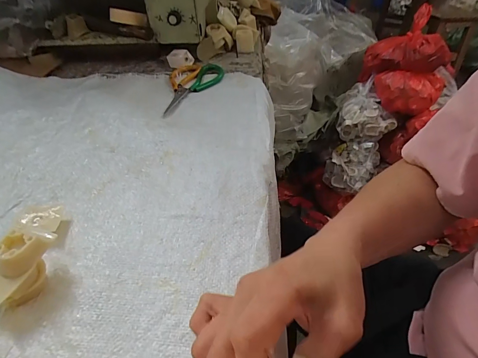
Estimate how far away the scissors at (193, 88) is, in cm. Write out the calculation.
Opposite edges: (163, 112), (224, 72)
Physical span parallel to the image plane ≈ 13.3 cm
Apparent span = √((224 - 163)² + (112 - 72)²) = 73 px
Focal length ≈ 310 px
Depth = focal length · physical span / apparent span = 310 · 13.3 / 73 = 56.5 cm
